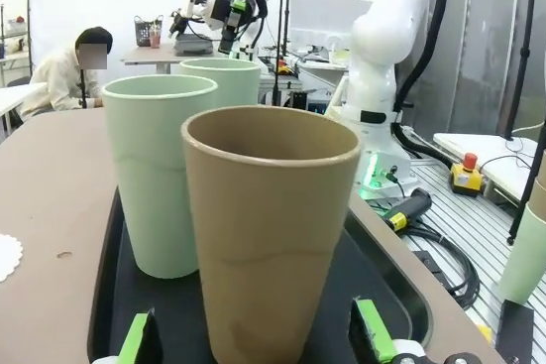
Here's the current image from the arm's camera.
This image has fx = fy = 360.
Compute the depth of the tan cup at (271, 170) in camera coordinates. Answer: Close to 13 centimetres.
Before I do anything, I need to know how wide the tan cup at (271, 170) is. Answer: Looks like 7 centimetres.
